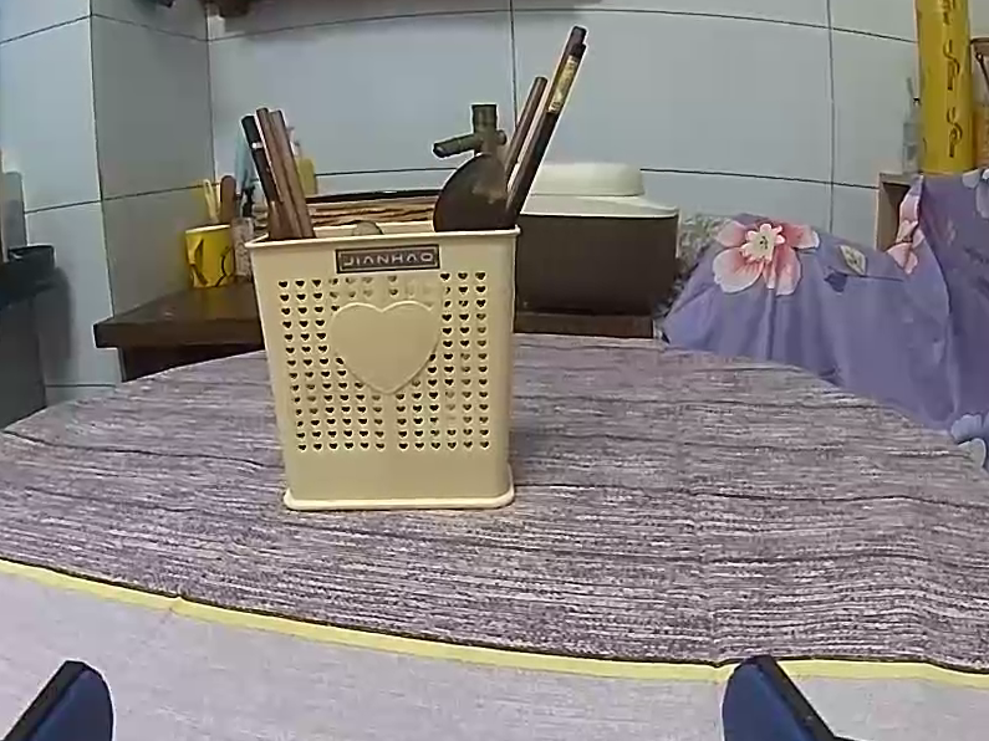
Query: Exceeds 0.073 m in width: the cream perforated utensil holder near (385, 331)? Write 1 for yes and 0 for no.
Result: 1
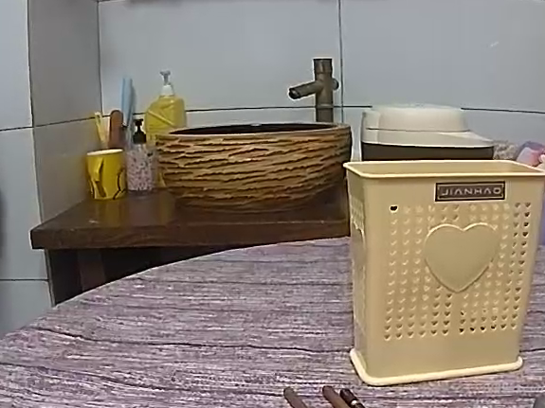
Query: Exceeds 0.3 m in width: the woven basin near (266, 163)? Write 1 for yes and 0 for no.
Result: 0
